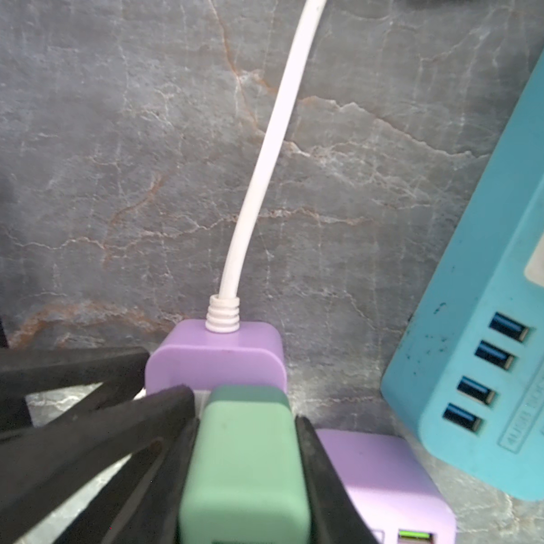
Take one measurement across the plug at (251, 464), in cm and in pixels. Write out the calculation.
Physical span ≈ 2.5 cm
Opposite edges: (189, 464), (302, 464)
Span in pixels = 302 − 189 = 113 px
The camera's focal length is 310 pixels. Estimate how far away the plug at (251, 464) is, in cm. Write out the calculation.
Depth = focal length × physical span / span in pixels = 310 × 2.5 / 113 = 6.9 cm
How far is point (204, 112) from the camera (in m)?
0.13
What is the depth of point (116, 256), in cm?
13.5
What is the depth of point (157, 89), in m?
0.13
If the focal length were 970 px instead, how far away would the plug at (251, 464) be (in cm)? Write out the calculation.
Depth = focal length × physical span / span in pixels = 970 × 2.5 / 113 = 21.5 cm
